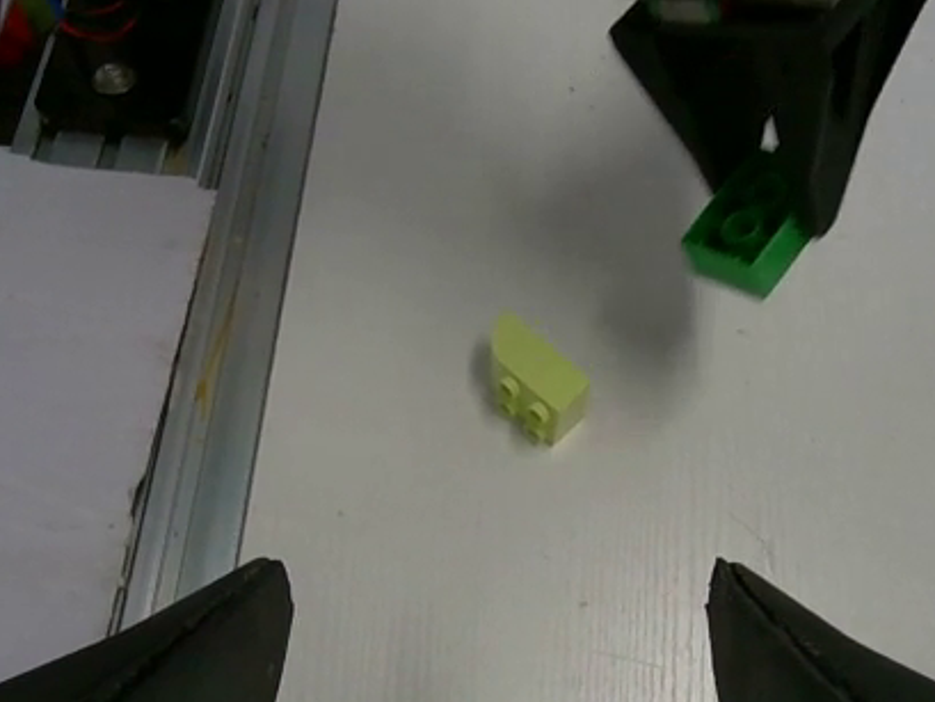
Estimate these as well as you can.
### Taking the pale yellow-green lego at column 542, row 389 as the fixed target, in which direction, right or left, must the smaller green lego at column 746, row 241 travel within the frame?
left

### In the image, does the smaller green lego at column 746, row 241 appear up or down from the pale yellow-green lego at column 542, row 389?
up

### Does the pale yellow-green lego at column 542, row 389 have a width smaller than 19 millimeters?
nope

